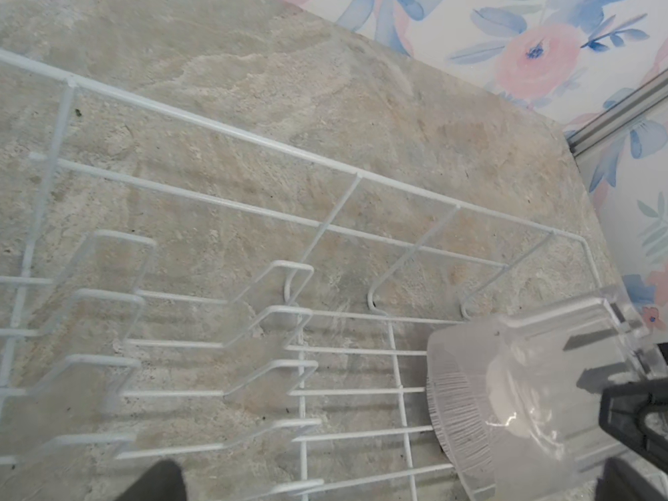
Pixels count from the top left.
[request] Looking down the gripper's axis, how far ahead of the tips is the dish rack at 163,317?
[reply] approximately 0.162 metres
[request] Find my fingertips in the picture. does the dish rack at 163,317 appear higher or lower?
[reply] higher
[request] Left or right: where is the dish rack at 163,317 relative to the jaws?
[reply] left
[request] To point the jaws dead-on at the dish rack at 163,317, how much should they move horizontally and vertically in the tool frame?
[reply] left: 0.136 metres, down: 0.081 metres
